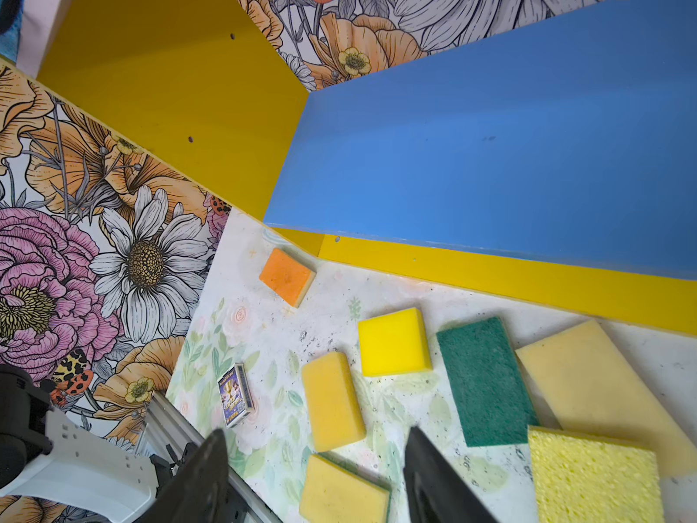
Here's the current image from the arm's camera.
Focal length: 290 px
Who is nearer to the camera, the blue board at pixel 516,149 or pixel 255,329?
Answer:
The blue board at pixel 516,149.
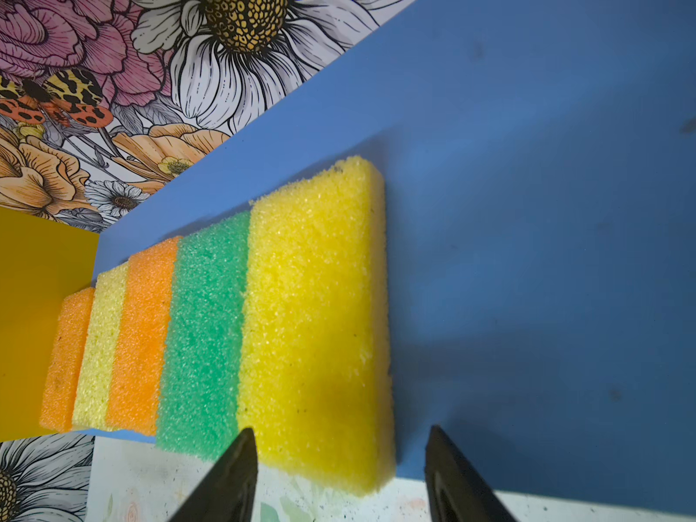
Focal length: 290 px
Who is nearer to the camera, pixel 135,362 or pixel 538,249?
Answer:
Pixel 538,249.
